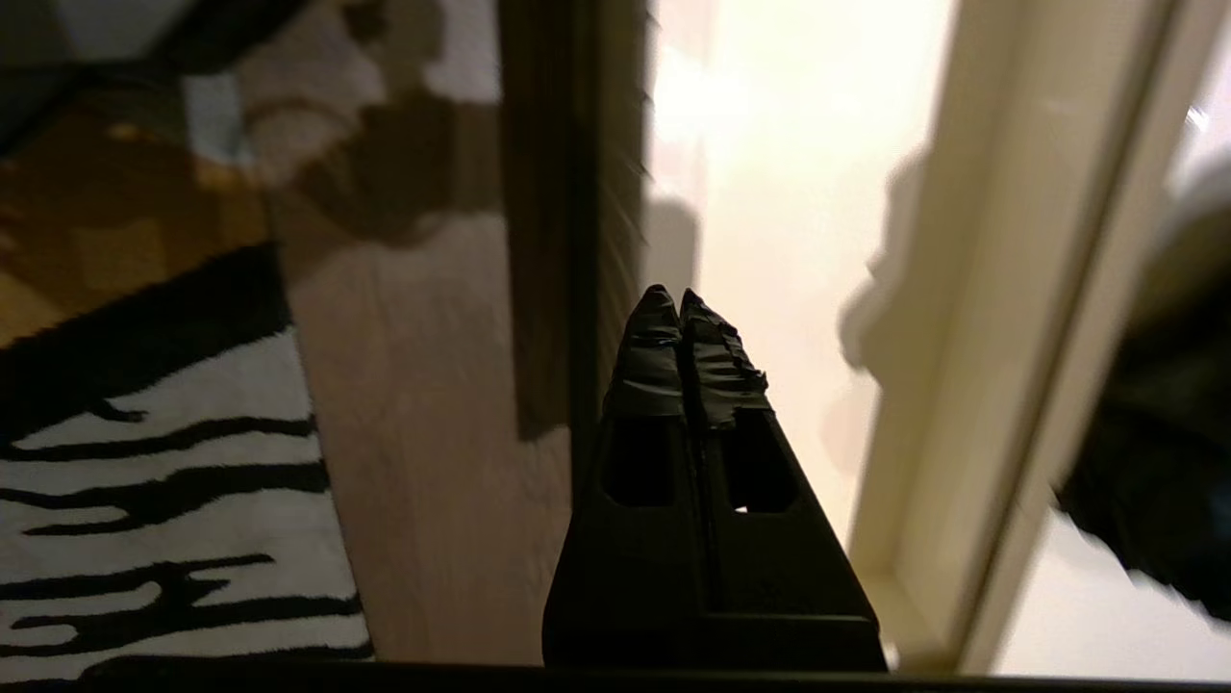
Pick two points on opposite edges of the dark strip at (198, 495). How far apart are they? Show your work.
Actual size ≈ 27.2 cm
Edge pixels: (64, 510), (328, 481)
Apparent size = sqrt((328 - 64)^2 + (510 - 481)^2) = 266 px
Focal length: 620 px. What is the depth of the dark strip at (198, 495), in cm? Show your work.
Distance from the camera = focal length * actual size / apparent size = 620 * 27.2 / 266 = 63.4 cm
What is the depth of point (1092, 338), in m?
0.233
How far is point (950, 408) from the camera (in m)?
0.351
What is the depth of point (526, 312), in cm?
64.8
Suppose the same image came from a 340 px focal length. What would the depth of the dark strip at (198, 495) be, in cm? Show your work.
Distance from the camera = focal length * actual size / apparent size = 340 * 27.2 / 266 = 34.8 cm
